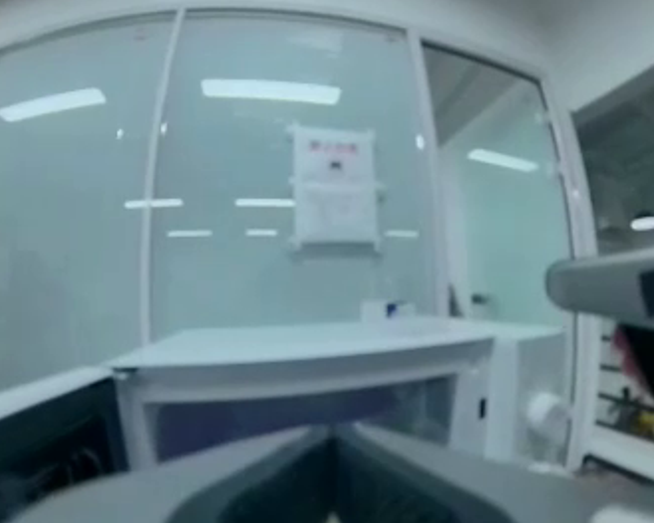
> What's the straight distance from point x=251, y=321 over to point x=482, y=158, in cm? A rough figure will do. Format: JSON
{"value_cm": 151}
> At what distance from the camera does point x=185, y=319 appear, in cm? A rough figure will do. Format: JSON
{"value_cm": 95}
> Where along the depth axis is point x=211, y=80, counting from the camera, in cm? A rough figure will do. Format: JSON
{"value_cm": 106}
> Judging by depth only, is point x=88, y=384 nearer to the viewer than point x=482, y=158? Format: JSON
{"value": true}
